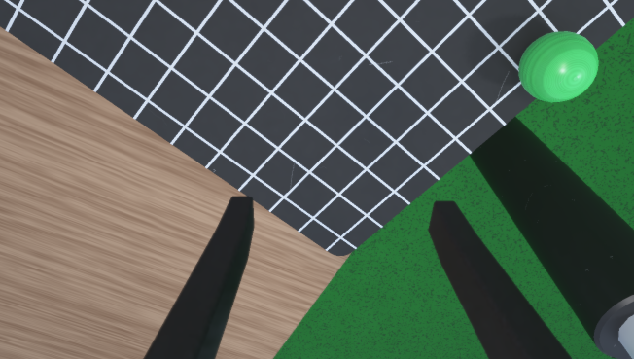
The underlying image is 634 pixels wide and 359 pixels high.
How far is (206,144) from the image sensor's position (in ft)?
0.948

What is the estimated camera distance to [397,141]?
0.288 m

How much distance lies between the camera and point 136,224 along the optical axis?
325 millimetres

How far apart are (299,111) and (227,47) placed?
0.197 ft

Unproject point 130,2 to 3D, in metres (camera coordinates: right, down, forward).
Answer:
(-0.108, -0.103, 0.241)

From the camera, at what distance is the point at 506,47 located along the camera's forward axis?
0.255 meters

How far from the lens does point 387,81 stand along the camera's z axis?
0.266 m

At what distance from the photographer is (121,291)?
362mm

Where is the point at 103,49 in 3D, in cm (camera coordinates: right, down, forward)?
(-13.0, -8.0, 25.5)

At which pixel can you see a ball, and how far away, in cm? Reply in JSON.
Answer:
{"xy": [558, 66], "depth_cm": 22.4}

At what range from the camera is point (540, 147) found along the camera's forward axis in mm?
540

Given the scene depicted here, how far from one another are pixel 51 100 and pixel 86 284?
0.540 ft

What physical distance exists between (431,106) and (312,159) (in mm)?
87

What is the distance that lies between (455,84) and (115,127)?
22.6 centimetres

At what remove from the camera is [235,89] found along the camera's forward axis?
268 mm

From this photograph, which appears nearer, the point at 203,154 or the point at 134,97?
the point at 134,97
